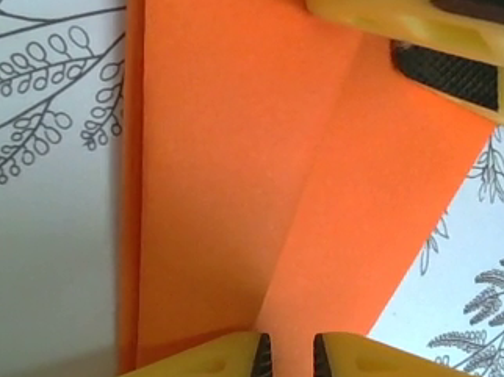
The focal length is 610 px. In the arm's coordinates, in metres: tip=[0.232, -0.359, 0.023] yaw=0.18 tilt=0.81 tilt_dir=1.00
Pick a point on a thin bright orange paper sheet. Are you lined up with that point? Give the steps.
Thin bright orange paper sheet: at (295, 172)
Going straight down, the gripper lands at: (262, 348)
Offset right in the image ~ 0.003 m
Offset up in the image ~ 0.030 m
Image right, in the arm's axes = (cos(yaw), sin(yaw)) = (cos(0.18), sin(0.18)) = (0.984, 0.179)
Image up, in the arm's axes = (-sin(yaw), cos(yaw)) = (-0.179, 0.984)
Move = offset right * image right + offset up * image up = 0.003 * (0.984, 0.179) + 0.030 * (-0.179, 0.984) = (-0.002, 0.030) m
Goal = tip + move = (0.232, -0.359) + (-0.002, 0.030) = (0.230, -0.329) m
Length of the move = sqrt((-0.002)**2 + 0.030**2) = 0.030 m
Lined up (within 0.02 m)? 0.030 >= 0.02, so no
